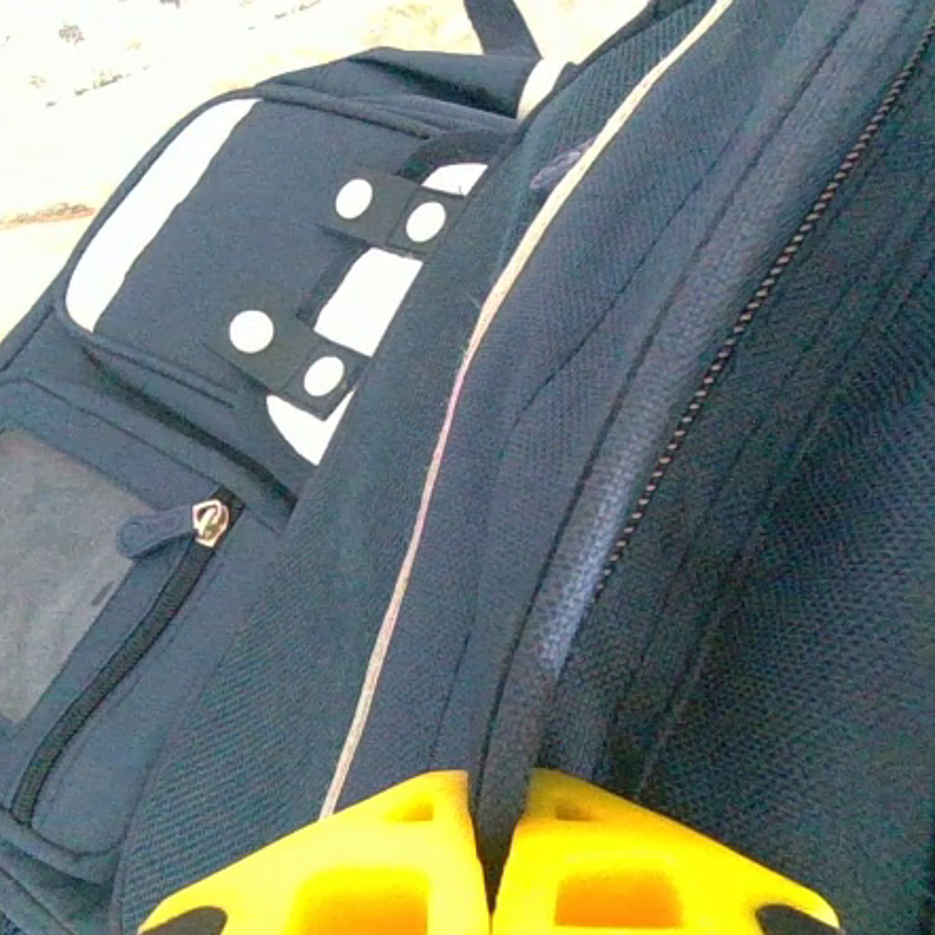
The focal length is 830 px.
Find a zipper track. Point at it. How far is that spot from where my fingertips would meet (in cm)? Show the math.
Where the fingertips would meet: at (485, 821), depth ≈ 9.3 cm
Zipper track: at (197, 555), depth ≈ 27.1 cm
Ahead = object depth − fingertip depth = 27.1 − 9.3 = 17.8 cm
Right of the fingertips ≈ -9.1 cm
Down from the fingertips ≈ -2.0 cm
Total distance = √(ahead² + right² + down²) = √(17.8² + (-9.1)² + (-2.0)²) = 20.1 cm
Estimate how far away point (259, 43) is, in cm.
42.9
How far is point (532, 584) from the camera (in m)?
0.079
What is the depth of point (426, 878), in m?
0.069
